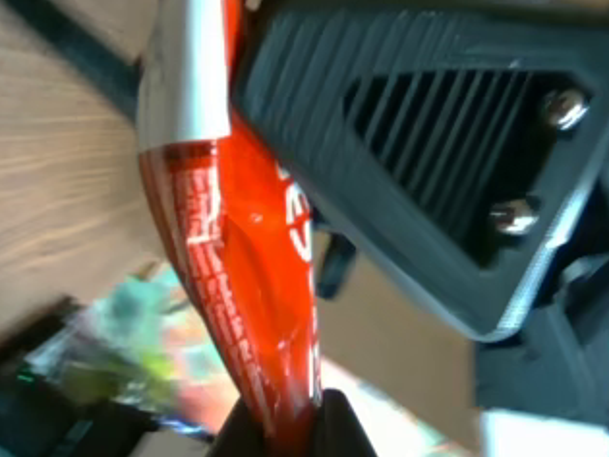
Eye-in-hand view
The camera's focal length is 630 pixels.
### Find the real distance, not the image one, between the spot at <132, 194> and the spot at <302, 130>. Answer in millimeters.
559

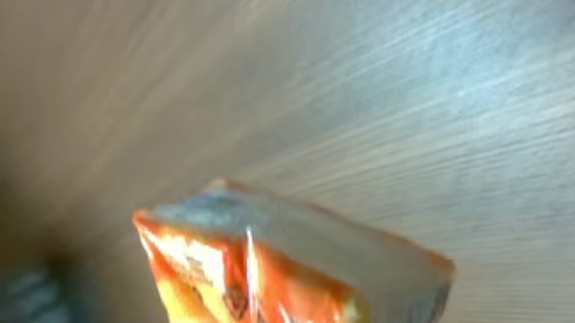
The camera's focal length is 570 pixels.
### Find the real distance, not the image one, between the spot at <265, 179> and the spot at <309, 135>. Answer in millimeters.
47

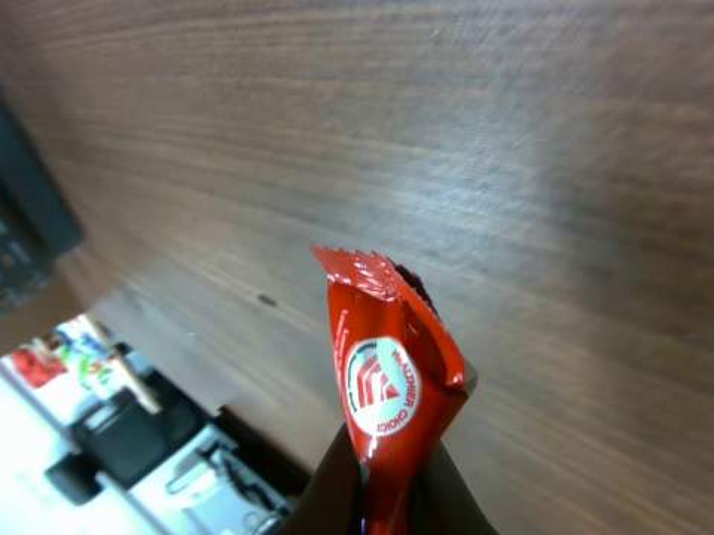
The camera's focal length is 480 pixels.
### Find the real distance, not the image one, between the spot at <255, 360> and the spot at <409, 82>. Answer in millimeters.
236

